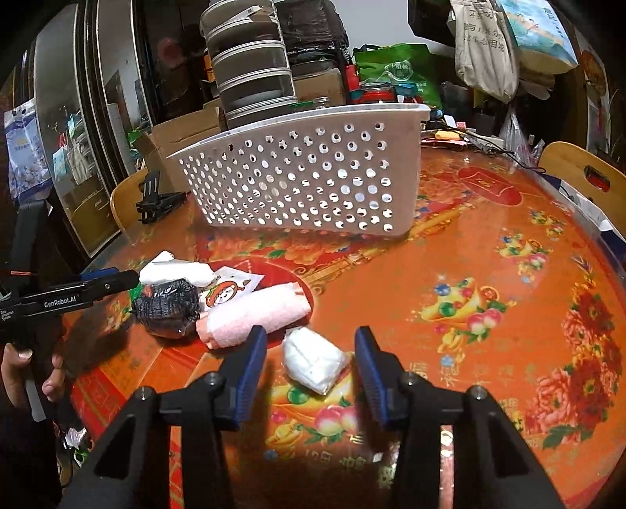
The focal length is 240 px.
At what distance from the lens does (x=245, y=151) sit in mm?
199

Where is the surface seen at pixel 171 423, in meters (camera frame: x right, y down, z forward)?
(-0.049, 0.055, 0.061)

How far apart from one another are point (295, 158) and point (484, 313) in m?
0.19

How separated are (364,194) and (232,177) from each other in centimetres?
13.5

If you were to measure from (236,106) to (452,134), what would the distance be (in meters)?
0.63

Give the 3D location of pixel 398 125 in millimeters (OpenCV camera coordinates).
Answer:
(62, -101, 140)

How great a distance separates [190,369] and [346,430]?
12.0 centimetres

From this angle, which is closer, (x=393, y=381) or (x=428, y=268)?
(x=393, y=381)

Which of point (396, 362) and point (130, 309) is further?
point (130, 309)

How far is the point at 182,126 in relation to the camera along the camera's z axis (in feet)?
1.50

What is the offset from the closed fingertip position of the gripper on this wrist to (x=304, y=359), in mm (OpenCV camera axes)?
(-4, 12, -6)

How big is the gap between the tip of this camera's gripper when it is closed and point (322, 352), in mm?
11

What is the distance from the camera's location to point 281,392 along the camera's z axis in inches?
5.24

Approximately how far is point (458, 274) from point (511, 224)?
5.31 inches

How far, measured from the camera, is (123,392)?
0.14 m

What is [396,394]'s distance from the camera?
70mm

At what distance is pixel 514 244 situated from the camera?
0.608ft

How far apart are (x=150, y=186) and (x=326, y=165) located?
17.66 inches

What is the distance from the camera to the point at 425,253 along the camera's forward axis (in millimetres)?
204

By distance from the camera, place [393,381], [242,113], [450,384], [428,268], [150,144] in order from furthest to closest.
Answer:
1. [242,113]
2. [150,144]
3. [428,268]
4. [450,384]
5. [393,381]

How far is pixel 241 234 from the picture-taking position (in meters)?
0.30

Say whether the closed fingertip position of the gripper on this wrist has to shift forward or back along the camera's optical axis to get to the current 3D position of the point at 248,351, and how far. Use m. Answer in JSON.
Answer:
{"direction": "back", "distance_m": 0.033}

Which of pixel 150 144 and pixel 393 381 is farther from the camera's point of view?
pixel 150 144

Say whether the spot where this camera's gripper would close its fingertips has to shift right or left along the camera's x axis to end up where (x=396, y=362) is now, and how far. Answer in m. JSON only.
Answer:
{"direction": "right", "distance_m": 0.033}

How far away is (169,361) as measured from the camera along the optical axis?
6.35 inches

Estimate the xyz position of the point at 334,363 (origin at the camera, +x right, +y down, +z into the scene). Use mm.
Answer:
(13, 50, 120)

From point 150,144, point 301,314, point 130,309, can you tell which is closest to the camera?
point 301,314
